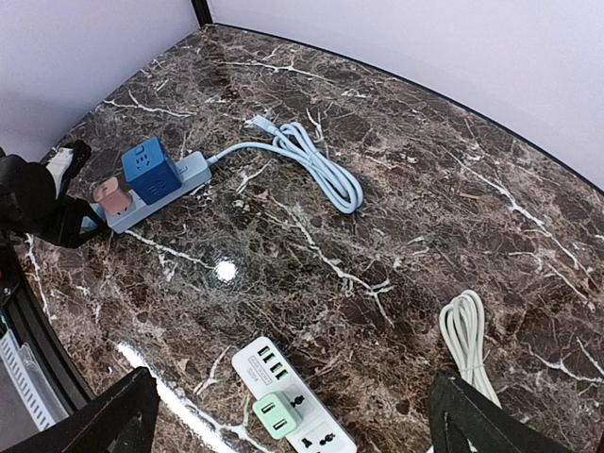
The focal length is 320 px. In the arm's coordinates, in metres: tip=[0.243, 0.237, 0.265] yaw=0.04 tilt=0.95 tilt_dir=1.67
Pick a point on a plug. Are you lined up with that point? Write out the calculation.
Plug: at (274, 410)
Where the gripper would land if lowered vertically: (316, 390)
Offset right in the image: about -0.035 m
Offset up in the image: about -0.017 m
Image right, in the arm's axes = (cos(yaw), sin(yaw)) = (cos(0.04), sin(0.04)) = (0.999, 0.040)
Image up, in the arm's axes = (-sin(yaw), cos(yaw)) = (-0.040, 0.999)
Move = offset right * image right + offset up * image up = -0.035 * (0.999, 0.040) + (-0.017) * (-0.040, 0.999) = (-0.034, -0.018) m
Goal = tip + move = (0.243, 0.237) + (-0.034, -0.018) = (0.209, 0.219) m
Distance to move = sqrt((-0.034)^2 + (-0.018)^2) = 0.038 m
Lined up (within 0.02 m)? 0.038 >= 0.02, so no
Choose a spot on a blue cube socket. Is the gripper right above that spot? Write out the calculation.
Blue cube socket: at (149, 170)
Where the gripper would land if lowered vertically: (316, 390)
Offset right in the image: about -0.198 m
Offset up in the image: about 0.248 m
Image right, in the arm's axes = (cos(yaw), sin(yaw)) = (cos(0.04), sin(0.04)) = (0.999, 0.040)
Image up, in the arm's axes = (-sin(yaw), cos(yaw)) = (-0.040, 0.999)
Move = offset right * image right + offset up * image up = -0.198 * (0.999, 0.040) + 0.248 * (-0.040, 0.999) = (-0.208, 0.240) m
Goal = tip + move = (0.243, 0.237) + (-0.208, 0.240) = (0.035, 0.477) m
Distance to move = sqrt((-0.208)^2 + 0.240^2) = 0.318 m
Lined up (within 0.02 m)? 0.318 >= 0.02, so no
